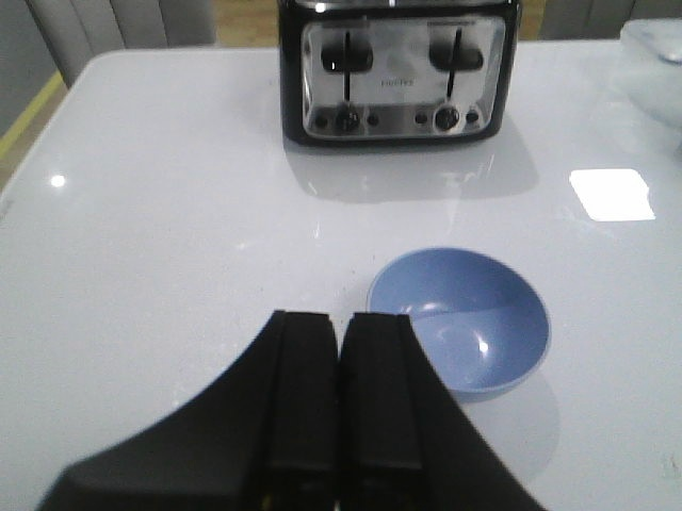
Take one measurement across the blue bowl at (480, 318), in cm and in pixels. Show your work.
Real size ~ 13.1 cm
Edges: (405, 254), (528, 375)
Size in pixels = sqrt((528 - 405)**2 + (375 - 254)**2) = 173 px
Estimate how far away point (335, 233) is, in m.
0.530
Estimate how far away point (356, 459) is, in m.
0.072
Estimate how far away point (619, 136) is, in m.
0.654
